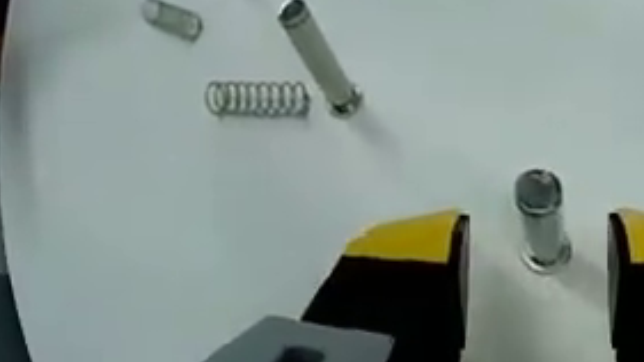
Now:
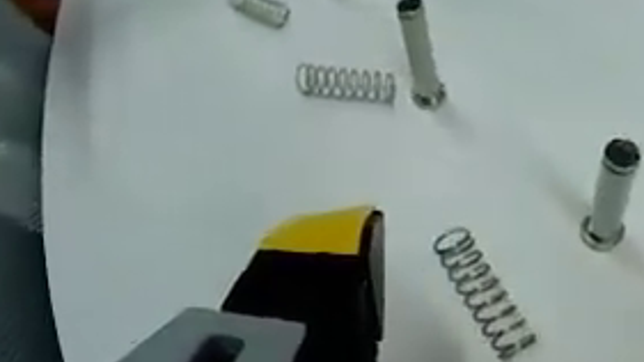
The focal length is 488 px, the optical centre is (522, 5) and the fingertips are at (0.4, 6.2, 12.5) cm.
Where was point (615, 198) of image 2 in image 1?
[546, 230]
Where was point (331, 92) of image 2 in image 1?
[243, 110]
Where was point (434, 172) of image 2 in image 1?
[353, 191]
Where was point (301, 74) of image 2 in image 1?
[211, 93]
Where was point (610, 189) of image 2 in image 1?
[535, 226]
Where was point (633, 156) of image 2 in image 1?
[554, 189]
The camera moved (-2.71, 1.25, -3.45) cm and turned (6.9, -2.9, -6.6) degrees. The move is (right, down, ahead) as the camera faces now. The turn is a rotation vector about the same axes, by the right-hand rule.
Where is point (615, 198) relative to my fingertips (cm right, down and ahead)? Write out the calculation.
Same point in image 1: (546, 230)
Lens distortion: large, but it has little effect on this depth
With the camera's turn undone = (546, 230) rotated by (-6.9, 2.9, 6.6) degrees = (542, 309)
Disparity in y = 309 − 198 = 111 px
Pixels from centre = 309 − 5 = 304 px
Depth = (focal length × move down − pixels from centre × move ahead) / disparity = (488 × 1.25 − 304 × (-3.45)) / 111 = (610 − (-1048.8)) / 111 = 1658.8 / 111 = 14.9 cm
Right of the camera ≈ 3.1 cm
Down from the camera ≈ 6.4 cm
From the fingertips = (right, down, depth) − fingertips = (3.1, 6.4, 14.9) − (0.4, 6.2, 12.5) = (2.7, 0.2, 2.4) cm
Between the fingers? no
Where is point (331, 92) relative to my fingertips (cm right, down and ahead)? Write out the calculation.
Same point in image 1: (243, 110)
Lens distortion: too large to triangulate
Estimated depth ≈ 22.9 cm
Right of the camera ≈ -9.6 cm
Down from the camera ≈ 4.4 cm
From the fingertips = (right, down, depth) − fingertips = (-9.6, 4.4, 22.9) − (0.4, 6.2, 12.5) = (-10.0, -1.8, 10.4) cm
Between the fingers? no
